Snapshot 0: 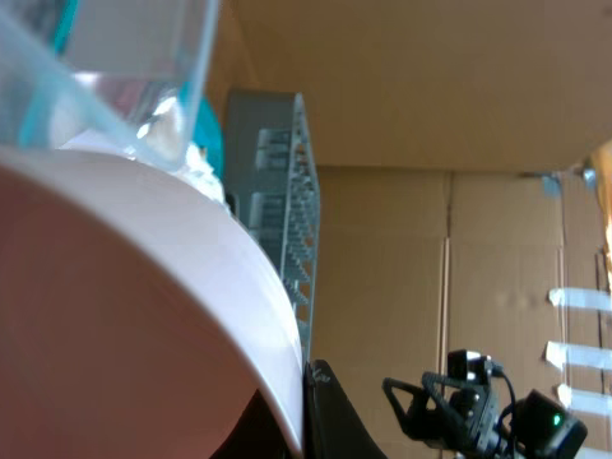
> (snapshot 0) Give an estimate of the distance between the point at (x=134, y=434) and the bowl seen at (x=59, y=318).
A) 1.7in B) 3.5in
A
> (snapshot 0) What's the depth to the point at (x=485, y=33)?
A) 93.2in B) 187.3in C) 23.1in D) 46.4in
C
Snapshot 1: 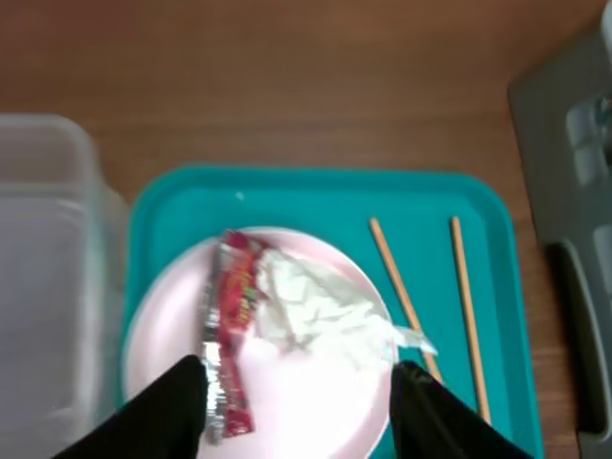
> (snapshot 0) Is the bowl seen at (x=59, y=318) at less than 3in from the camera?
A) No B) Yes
A
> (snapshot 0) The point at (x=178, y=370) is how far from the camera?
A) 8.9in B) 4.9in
B
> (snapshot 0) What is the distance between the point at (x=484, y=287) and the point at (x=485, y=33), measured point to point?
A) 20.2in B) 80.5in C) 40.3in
A
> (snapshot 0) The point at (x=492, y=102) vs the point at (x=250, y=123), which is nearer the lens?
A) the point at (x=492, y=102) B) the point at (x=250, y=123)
B
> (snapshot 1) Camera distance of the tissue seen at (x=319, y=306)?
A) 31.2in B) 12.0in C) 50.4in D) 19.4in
B
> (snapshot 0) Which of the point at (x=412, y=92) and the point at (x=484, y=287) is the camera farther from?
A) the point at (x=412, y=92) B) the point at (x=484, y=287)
B
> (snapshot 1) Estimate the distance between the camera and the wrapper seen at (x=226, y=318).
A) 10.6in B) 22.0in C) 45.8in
A
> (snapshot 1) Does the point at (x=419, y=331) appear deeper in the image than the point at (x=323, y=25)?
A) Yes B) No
B
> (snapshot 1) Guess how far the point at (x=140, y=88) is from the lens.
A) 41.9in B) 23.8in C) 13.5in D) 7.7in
C
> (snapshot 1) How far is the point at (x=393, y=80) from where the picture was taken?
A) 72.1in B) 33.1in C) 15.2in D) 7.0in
C
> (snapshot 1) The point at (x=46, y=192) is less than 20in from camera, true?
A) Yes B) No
A
